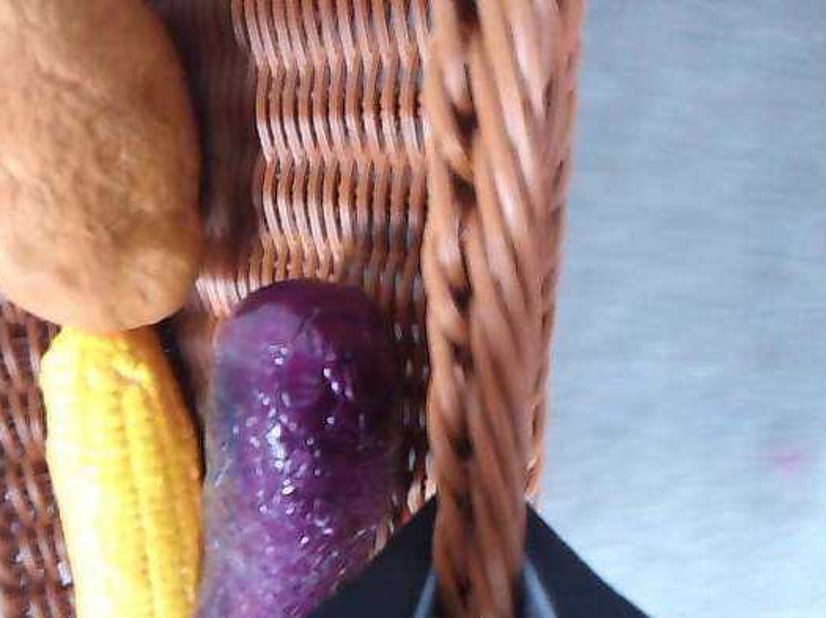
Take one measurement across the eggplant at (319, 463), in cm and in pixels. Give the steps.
Physical span ≈ 4.1 cm
Endpoints: (206, 456), (395, 469)
Apparent span = sqrt((395 - 206)^2 + (469 - 456)^2) = 189 px
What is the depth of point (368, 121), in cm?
17.5
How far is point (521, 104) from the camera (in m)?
0.086
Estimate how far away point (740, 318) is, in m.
0.241
